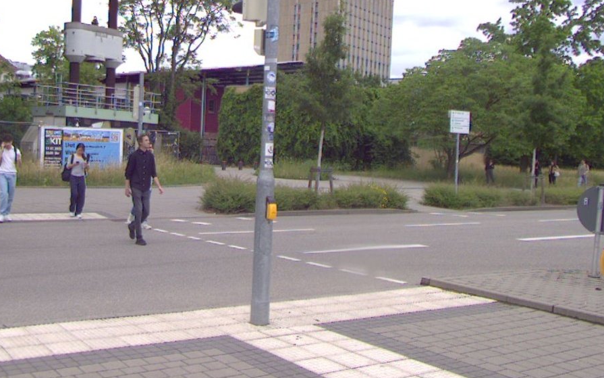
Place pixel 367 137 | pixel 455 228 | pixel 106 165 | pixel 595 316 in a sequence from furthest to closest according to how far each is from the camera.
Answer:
pixel 367 137, pixel 106 165, pixel 455 228, pixel 595 316

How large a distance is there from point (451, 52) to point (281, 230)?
2722 cm

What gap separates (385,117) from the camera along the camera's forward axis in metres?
42.2

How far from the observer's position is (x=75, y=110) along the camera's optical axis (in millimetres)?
25041

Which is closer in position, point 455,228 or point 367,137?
point 455,228

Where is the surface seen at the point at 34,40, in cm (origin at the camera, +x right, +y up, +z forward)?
(-2218, 1182, 5238)

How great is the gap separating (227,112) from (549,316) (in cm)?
4201

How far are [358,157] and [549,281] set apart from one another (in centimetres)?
3999

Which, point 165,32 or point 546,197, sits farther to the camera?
point 165,32

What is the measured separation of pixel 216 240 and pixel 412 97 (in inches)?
1119

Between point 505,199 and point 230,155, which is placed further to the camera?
point 230,155

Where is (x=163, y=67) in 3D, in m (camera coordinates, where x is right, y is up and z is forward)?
(-12.12, 10.20, 56.99)

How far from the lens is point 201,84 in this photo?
67.6 m

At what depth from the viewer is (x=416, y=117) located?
37.6 meters

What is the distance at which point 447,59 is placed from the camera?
38.7 meters

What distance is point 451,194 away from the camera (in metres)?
24.7

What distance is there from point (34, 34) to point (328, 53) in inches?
1612

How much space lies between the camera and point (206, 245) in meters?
11.2

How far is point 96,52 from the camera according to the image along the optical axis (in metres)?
32.5

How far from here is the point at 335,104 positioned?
2015 cm

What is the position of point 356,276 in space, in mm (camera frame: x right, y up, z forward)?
(670, -1079, 8878)

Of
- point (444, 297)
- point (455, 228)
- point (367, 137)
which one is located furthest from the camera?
point (367, 137)

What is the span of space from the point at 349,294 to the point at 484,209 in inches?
662
